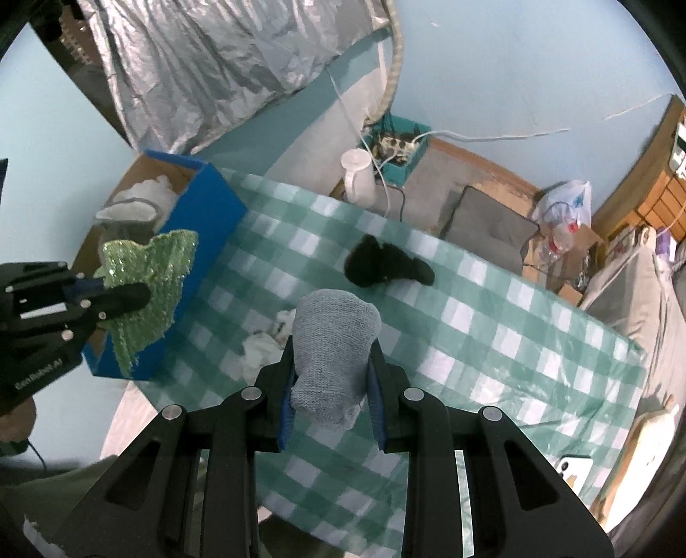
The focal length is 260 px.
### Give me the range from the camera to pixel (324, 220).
Roughly 33.6 cm from the viewpoint.

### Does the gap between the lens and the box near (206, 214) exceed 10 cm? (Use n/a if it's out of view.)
Yes

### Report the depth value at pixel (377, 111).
Around 102.8 cm.

